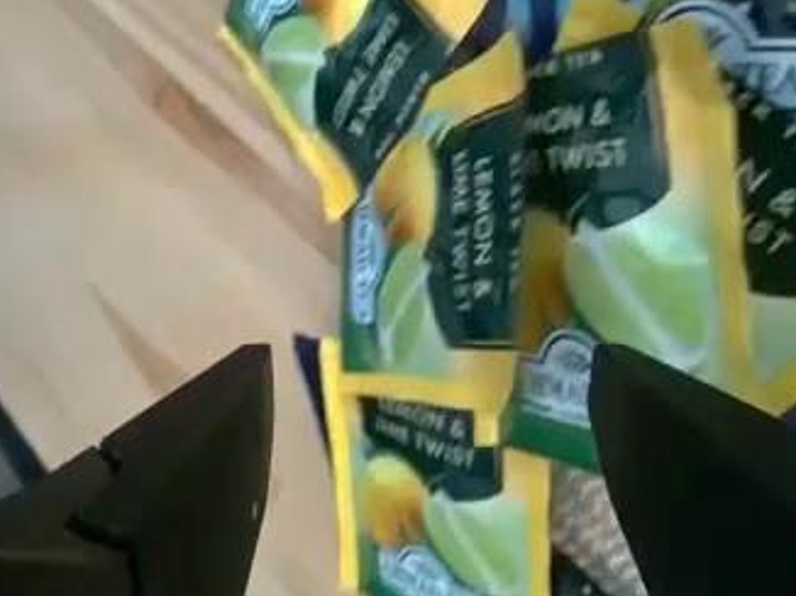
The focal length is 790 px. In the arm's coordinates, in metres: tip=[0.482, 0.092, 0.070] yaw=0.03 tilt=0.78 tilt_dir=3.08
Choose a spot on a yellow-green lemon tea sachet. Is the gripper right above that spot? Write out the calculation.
Yellow-green lemon tea sachet: at (636, 282)
Where the gripper would land: (585, 303)
Offset right in the picture ~ 0.008 m
Offset up in the picture ~ 0.005 m
Picture right, in the arm's axes = (cos(yaw), sin(yaw)) = (cos(0.03), sin(0.03)) = (1.000, 0.030)
Picture up, in the arm's axes = (-sin(yaw), cos(yaw)) = (-0.030, 1.000)
Move = offset right * picture right + offset up * picture up = 0.008 * (1.000, 0.030) + 0.005 * (-0.030, 1.000) = (0.008, 0.005) m
New position = tip + move = (0.482, 0.092) + (0.008, 0.005) = (0.490, 0.097) m
Length of the move = sqrt(0.008**2 + 0.005**2) = 0.009 m
Lined up (within 0.02 m)? 0.009 < 0.02, so yes
